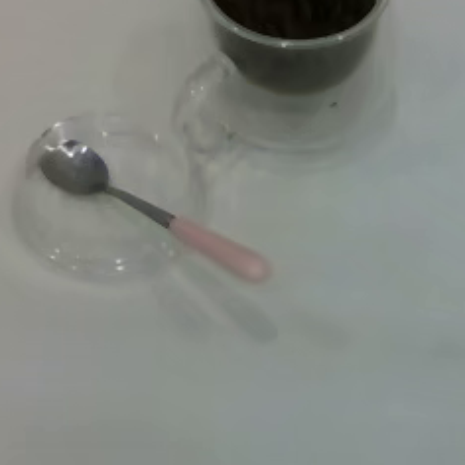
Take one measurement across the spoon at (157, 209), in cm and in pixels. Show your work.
Physical size ≈ 11.9 cm
Endpoints: (43, 152), (269, 265)
Size in pixels = √((269 - 43)² + (265 - 152)²) = 253 px
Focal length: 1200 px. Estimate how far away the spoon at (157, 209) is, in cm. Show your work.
Depth = focal length × physical size / size in pixels = 1200 × 11.9 / 253 = 56.4 cm
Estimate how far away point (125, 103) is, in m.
0.58
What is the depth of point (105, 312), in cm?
52.6
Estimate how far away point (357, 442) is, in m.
0.51
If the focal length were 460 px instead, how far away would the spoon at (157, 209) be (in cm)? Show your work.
Depth = focal length × physical size / size in pixels = 460 × 11.9 / 253 = 21.6 cm
